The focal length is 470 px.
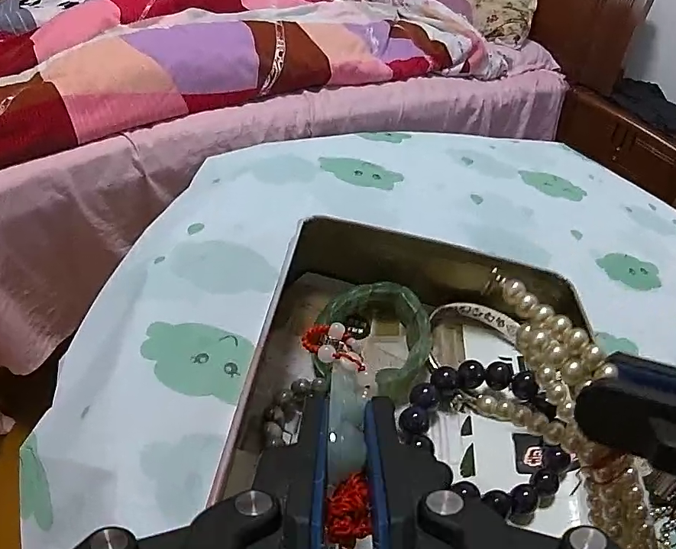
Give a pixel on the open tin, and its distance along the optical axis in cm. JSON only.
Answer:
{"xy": [315, 230], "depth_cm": 23.4}

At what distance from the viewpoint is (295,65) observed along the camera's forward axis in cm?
88.8

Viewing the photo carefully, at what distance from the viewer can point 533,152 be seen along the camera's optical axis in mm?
453

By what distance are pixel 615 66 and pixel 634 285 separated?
60.68 inches

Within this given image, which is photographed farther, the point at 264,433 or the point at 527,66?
the point at 527,66

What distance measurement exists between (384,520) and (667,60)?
2028 millimetres

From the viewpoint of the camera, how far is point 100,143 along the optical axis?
0.660 m

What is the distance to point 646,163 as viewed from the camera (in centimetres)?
130.1

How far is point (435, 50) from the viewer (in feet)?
3.899

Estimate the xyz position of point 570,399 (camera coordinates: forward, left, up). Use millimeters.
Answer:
(110, -61, -33)

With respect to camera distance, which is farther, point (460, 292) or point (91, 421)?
point (460, 292)

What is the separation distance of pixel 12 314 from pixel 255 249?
23.84 inches

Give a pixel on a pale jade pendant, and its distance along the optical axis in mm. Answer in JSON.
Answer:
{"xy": [347, 428], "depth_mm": 107}

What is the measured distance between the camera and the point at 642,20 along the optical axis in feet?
4.169

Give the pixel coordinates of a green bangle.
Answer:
(371,301)

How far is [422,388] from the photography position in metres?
0.197

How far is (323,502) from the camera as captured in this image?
80 millimetres

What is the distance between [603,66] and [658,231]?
1.431 meters

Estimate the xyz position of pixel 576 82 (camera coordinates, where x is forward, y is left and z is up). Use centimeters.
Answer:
(150.1, -89.1, 72.8)

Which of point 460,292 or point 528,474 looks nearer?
point 528,474
